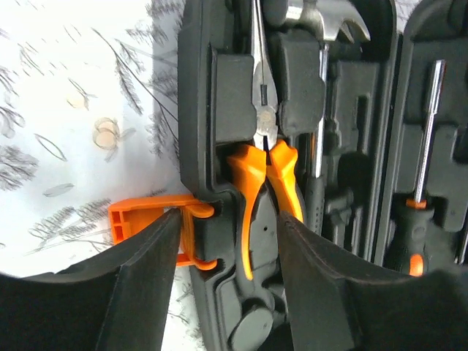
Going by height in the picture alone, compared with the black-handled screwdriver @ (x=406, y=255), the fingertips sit higher.
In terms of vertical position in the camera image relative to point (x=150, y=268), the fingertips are further up.
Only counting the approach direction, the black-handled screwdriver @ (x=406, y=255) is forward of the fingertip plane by 1.5 centimetres.
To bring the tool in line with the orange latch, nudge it left.
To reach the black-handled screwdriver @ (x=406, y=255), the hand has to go right.
